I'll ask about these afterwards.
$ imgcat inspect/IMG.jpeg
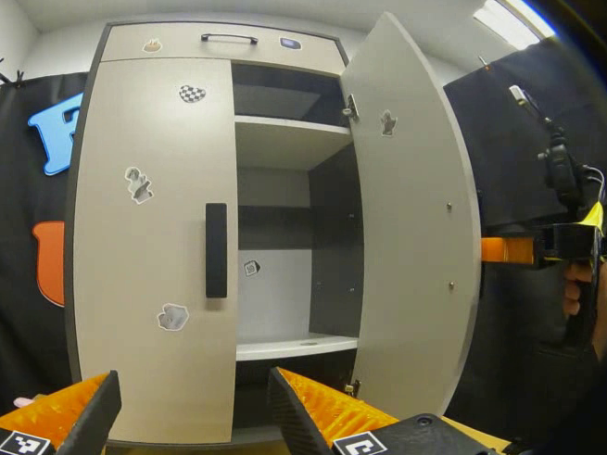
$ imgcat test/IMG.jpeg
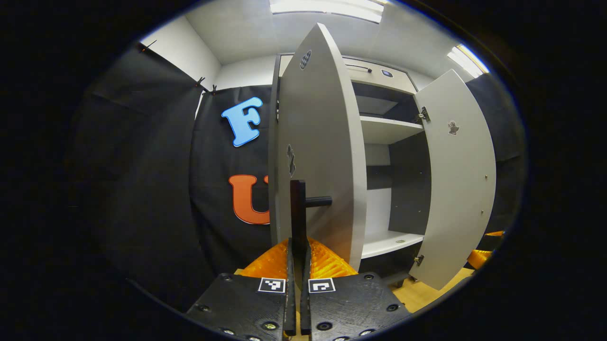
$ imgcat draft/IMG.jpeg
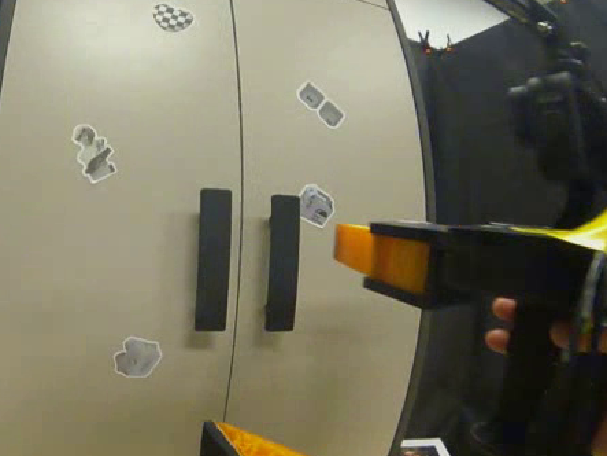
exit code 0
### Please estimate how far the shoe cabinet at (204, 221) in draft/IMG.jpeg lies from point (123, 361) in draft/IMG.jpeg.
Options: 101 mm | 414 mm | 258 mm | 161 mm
161 mm

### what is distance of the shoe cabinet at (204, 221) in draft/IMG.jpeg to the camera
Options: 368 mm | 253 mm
368 mm

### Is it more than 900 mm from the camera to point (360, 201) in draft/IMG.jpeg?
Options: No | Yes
No

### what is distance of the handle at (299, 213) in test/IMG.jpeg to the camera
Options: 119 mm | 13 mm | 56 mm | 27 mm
119 mm

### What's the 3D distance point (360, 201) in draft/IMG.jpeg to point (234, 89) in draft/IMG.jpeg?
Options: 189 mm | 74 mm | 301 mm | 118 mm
189 mm

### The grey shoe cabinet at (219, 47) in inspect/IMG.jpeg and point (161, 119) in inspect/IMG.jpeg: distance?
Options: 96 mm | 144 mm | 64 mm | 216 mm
216 mm

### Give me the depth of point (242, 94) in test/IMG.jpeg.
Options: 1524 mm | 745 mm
745 mm

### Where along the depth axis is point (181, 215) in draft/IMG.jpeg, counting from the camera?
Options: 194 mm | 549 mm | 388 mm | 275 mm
388 mm

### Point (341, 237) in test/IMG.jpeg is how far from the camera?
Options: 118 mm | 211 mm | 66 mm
118 mm

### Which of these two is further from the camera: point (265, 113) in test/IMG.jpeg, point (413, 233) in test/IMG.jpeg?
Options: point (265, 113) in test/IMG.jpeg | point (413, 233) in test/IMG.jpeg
point (265, 113) in test/IMG.jpeg

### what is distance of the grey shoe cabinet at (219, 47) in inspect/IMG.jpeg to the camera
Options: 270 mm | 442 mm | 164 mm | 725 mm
442 mm

